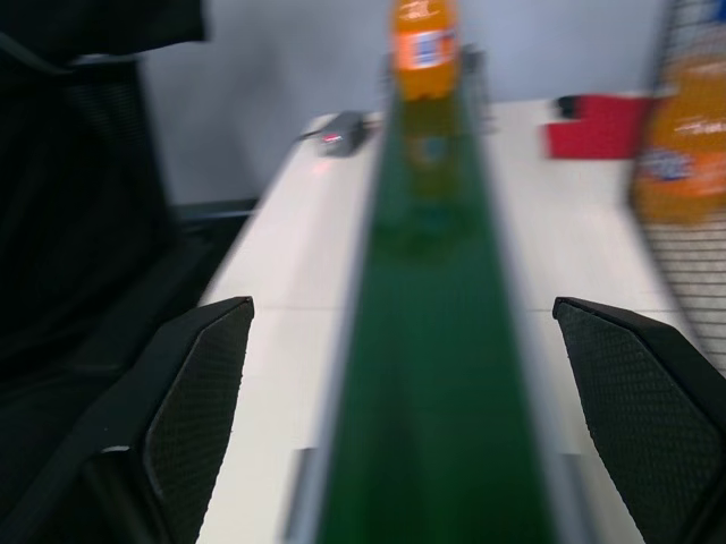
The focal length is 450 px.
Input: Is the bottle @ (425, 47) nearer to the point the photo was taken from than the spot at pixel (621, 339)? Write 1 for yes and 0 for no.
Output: 0
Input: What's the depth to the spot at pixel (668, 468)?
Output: 0.065m
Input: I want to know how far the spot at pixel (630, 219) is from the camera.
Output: 0.374m
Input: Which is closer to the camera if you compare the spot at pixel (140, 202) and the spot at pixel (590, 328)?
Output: the spot at pixel (590, 328)
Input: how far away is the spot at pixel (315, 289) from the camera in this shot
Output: 0.382m
